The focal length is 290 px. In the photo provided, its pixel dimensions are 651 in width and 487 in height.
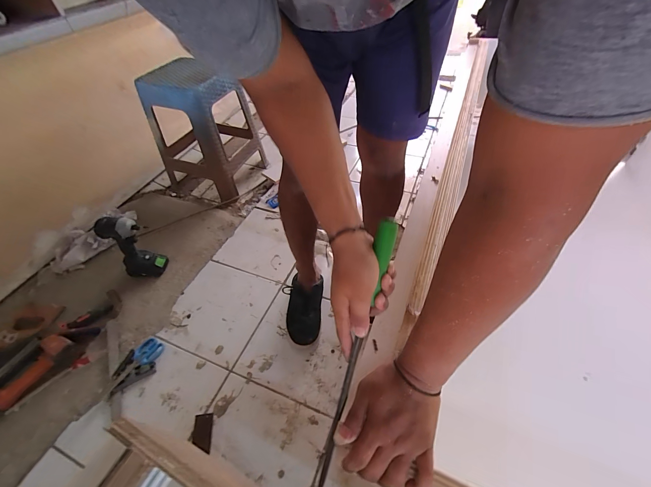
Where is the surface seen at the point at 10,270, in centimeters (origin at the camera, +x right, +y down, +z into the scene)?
(-106.6, 9.3, 97.3)

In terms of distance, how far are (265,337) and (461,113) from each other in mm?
866

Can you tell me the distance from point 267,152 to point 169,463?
136.6 centimetres

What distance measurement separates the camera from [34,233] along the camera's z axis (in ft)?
3.46

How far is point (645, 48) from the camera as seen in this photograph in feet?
0.42

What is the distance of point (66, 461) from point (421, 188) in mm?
1039

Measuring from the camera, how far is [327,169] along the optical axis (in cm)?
34.9

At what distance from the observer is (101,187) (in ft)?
4.01

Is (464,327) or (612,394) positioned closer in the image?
(464,327)

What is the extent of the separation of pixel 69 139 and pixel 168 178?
0.37 meters

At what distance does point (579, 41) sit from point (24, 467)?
44.82 inches

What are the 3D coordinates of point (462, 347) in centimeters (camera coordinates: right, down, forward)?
(13.2, 10.1, 27.7)

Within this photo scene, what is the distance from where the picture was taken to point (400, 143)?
24.94 inches

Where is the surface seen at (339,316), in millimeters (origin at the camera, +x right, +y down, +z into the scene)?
(17, 89, 351)

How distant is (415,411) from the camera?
1.026ft

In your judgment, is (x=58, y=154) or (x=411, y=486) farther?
(x=58, y=154)

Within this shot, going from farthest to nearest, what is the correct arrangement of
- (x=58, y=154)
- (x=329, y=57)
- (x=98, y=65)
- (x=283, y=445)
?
(x=98, y=65)
(x=58, y=154)
(x=283, y=445)
(x=329, y=57)

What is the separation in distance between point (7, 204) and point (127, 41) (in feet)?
3.28

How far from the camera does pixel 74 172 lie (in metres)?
1.13

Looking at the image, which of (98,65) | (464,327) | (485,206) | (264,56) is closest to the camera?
(485,206)

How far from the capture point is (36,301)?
0.90 metres

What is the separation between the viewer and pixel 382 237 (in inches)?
13.57
